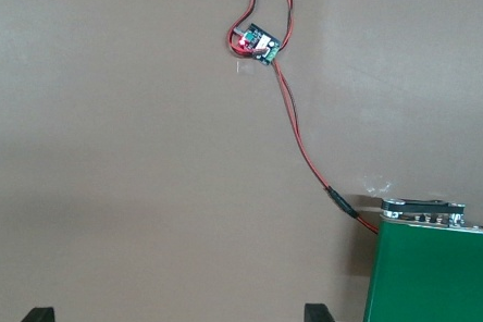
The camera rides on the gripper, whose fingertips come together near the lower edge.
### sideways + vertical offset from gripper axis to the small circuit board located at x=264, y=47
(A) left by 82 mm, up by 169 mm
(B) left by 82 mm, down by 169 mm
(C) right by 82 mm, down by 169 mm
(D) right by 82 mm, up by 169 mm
D

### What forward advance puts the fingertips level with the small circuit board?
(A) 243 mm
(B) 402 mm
B

